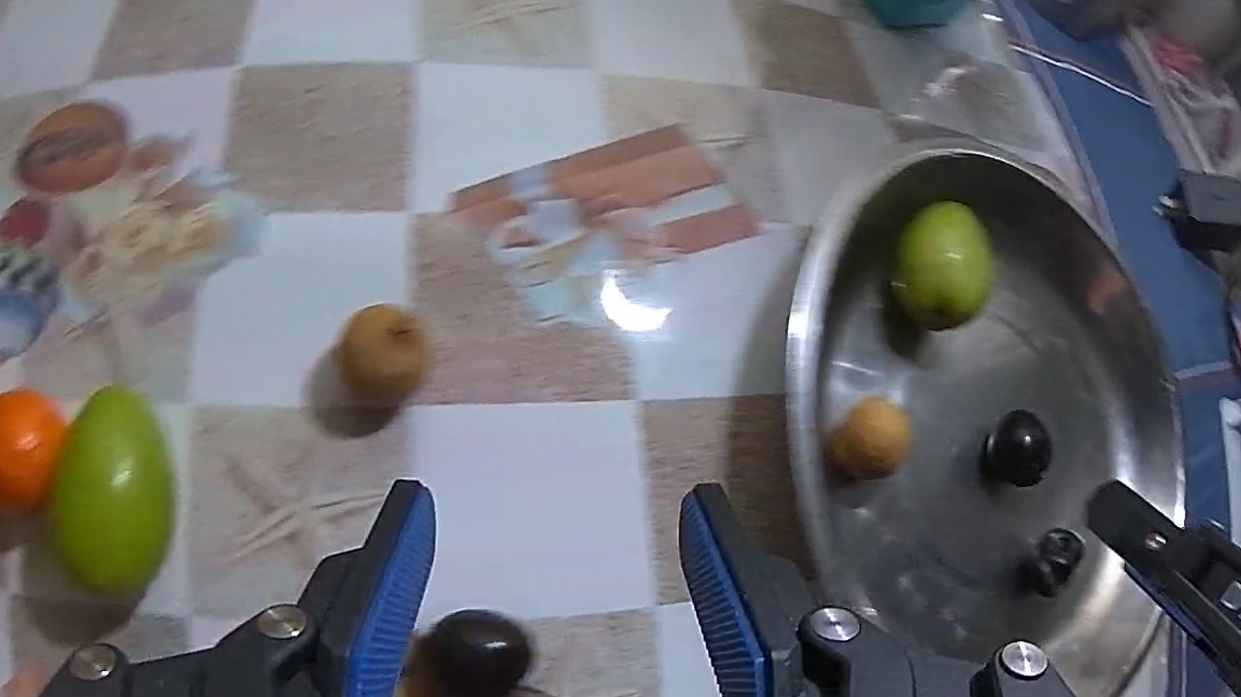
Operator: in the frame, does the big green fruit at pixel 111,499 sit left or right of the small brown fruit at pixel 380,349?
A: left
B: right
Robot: A
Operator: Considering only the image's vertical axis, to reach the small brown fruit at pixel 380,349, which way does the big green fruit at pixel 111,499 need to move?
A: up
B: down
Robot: A
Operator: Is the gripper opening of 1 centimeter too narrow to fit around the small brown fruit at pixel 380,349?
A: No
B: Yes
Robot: B
